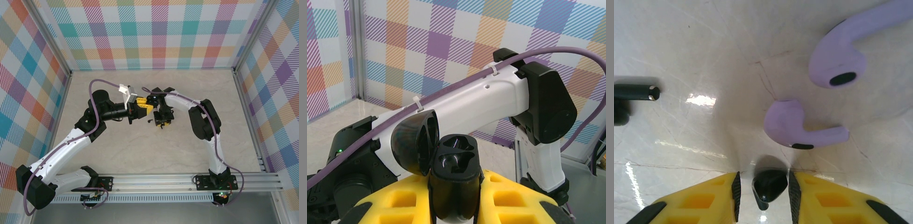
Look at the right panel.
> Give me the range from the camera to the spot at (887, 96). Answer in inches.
2.5 inches
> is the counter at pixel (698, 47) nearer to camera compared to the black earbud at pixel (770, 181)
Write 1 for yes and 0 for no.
1
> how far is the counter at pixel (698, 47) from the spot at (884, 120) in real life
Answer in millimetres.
74 millimetres
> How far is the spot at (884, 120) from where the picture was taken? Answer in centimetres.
6.9 centimetres
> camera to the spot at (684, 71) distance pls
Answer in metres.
0.069 metres
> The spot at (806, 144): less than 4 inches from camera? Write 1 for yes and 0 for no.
1
